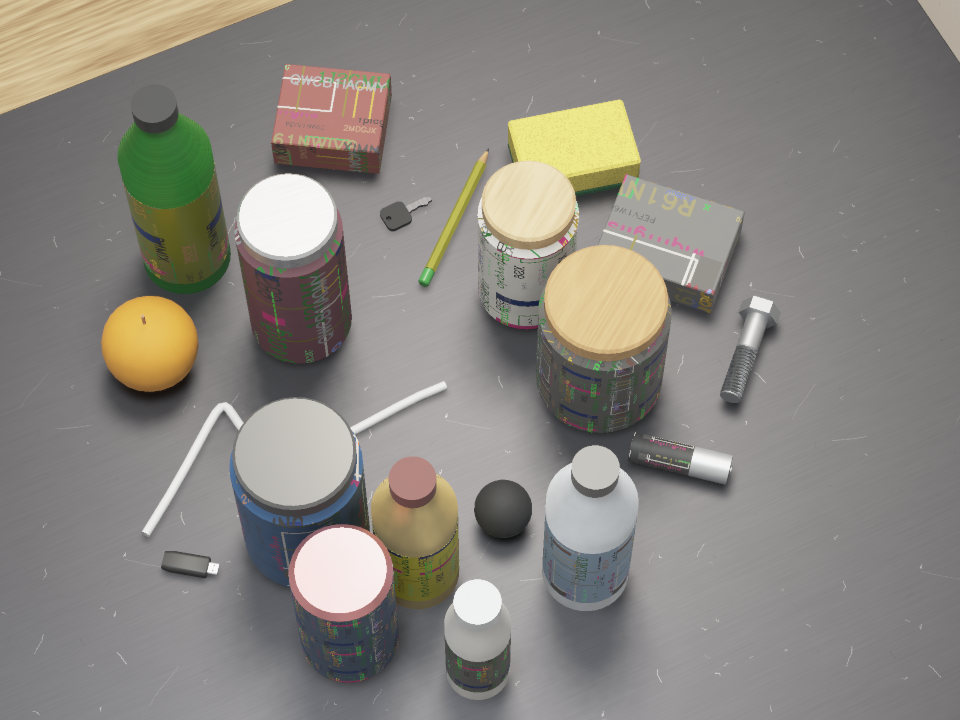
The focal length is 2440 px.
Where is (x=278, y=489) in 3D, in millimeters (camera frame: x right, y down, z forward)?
(-128, 82, 1546)

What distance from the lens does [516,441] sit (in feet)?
5.609

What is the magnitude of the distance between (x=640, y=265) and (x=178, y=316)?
32.5 cm

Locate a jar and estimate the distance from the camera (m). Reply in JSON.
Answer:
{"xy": [295, 479], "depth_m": 1.549}

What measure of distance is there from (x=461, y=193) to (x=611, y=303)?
8.61 inches

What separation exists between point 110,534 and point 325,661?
19.0cm

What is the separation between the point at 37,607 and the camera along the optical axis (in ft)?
5.425

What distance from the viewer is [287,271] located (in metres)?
1.617

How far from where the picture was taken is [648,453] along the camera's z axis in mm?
1684

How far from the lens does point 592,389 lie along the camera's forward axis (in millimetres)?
1646

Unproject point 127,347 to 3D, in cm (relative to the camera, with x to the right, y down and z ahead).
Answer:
(-24.3, -0.9, 167.9)

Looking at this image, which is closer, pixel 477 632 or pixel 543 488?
pixel 477 632

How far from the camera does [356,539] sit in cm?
154.4

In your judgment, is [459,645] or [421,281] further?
[421,281]

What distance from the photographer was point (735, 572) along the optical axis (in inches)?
65.53

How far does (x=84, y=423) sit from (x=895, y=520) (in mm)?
570

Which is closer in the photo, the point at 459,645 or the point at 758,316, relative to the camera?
the point at 459,645

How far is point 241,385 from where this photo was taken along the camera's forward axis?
5.675 feet
